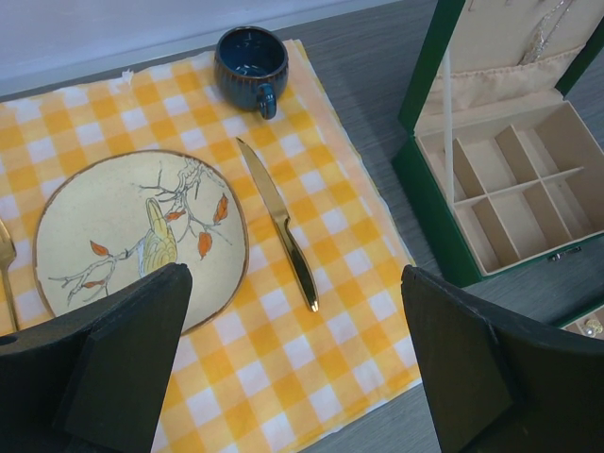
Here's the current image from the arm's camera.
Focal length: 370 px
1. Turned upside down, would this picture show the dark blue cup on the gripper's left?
No
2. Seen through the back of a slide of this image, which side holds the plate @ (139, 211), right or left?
Right
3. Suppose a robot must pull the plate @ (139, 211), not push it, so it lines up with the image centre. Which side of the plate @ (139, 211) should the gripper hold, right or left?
Right
